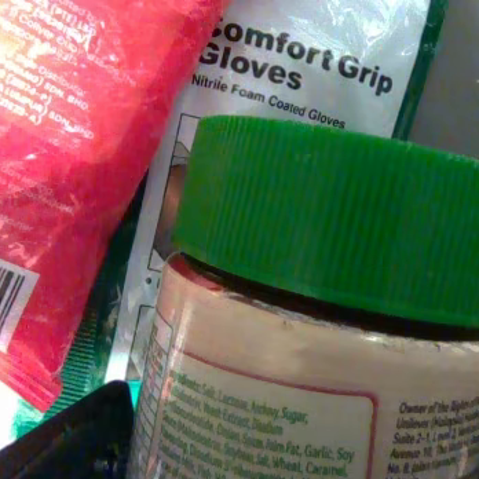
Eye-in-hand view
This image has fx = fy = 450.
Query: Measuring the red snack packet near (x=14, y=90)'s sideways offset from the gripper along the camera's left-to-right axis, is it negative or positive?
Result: negative
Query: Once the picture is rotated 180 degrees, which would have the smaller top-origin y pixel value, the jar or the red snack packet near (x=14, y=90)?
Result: the jar
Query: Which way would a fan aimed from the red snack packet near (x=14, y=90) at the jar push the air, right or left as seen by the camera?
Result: right
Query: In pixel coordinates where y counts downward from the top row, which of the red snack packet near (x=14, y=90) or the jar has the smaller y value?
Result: the red snack packet
